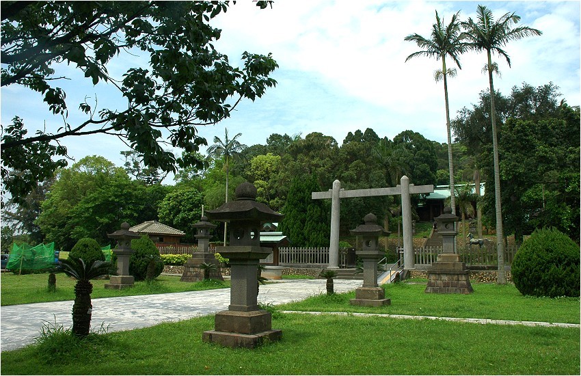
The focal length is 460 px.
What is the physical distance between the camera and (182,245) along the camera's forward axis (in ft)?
107

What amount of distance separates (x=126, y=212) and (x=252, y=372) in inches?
1443

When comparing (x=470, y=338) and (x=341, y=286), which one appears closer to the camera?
(x=470, y=338)

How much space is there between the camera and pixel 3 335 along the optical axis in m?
7.98

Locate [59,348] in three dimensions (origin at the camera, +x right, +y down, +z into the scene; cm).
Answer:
(-308, 214, 618)

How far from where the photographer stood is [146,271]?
20.0 m

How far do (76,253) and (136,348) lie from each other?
14196 mm

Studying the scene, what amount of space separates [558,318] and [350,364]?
609 centimetres

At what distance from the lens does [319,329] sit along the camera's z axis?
27.2 ft

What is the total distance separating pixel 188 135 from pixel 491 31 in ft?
58.2

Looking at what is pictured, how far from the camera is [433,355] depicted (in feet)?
20.5

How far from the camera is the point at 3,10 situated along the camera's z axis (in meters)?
4.55

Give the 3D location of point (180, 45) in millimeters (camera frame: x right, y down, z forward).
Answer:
(-1346, -1738, 5645)

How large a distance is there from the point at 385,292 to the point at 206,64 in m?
11.8

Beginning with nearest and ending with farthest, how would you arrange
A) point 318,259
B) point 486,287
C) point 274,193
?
point 486,287 < point 318,259 < point 274,193

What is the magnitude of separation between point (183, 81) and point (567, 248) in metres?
12.7

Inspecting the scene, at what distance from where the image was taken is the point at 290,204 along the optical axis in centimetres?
3353

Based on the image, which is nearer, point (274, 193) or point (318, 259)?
point (318, 259)

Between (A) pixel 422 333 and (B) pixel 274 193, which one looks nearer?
(A) pixel 422 333

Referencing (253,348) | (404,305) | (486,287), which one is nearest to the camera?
(253,348)

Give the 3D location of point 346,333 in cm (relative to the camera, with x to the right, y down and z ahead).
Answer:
(95, 248, 789)

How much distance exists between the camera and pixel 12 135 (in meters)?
6.69

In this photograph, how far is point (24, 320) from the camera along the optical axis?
963 centimetres
